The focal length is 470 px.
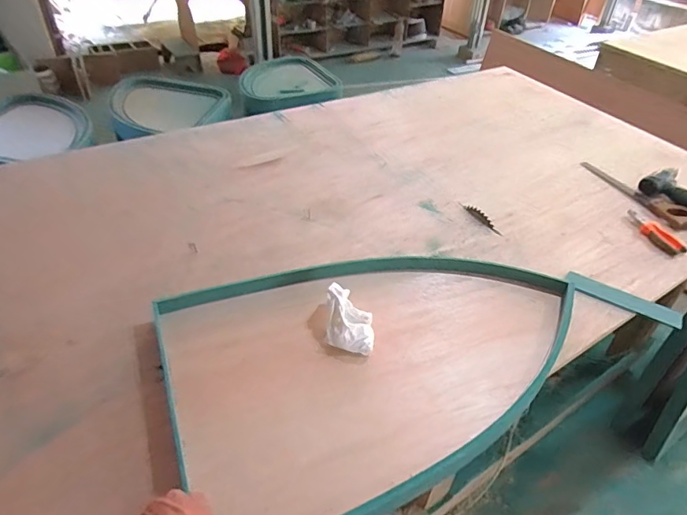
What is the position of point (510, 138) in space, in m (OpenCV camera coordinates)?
(0.552, -0.392, 1.524)

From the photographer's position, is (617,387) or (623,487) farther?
(617,387)

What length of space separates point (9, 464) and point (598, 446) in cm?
156.0

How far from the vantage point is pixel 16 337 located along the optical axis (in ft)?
2.922

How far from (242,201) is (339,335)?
521 millimetres

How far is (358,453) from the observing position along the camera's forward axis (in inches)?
28.62

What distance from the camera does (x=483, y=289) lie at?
97.8 cm

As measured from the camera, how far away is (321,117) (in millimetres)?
1555

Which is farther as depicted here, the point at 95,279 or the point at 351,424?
the point at 95,279

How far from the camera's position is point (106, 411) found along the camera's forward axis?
779mm

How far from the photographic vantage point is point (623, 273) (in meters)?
1.050

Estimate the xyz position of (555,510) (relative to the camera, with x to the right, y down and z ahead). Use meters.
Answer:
(0.642, 0.766, 1.381)

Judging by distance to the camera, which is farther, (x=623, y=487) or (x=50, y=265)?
(x=623, y=487)

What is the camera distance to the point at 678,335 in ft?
4.449

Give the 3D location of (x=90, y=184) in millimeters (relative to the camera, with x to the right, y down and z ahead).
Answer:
(-582, -169, 1154)

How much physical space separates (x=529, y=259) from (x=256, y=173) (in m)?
0.739

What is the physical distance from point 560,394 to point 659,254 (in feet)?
2.279

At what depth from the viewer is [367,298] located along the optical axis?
0.938 m

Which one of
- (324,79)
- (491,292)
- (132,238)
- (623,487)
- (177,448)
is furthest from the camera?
(324,79)

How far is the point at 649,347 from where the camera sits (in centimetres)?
160.2

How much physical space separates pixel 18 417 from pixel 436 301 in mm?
726

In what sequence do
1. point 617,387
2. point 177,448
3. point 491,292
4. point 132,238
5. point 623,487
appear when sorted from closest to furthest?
point 177,448 < point 491,292 < point 132,238 < point 623,487 < point 617,387

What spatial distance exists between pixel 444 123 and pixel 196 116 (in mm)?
1240
